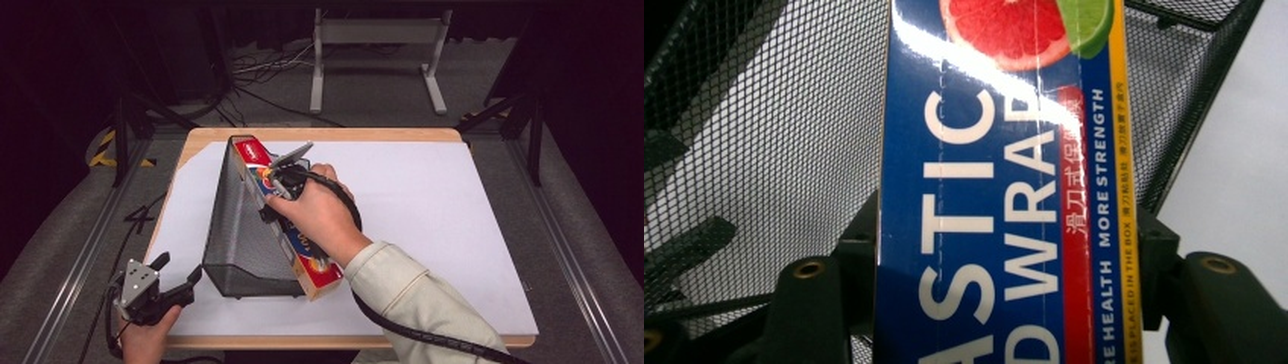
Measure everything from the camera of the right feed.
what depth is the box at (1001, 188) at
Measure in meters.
~0.057 meters
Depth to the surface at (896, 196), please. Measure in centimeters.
~5.8 centimeters
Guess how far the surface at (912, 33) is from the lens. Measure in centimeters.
~6.1 centimeters
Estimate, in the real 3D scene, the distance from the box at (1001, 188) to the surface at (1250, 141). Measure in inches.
~9.2 inches
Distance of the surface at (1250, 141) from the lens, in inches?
~8.2 inches
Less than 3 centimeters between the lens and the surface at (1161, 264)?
no
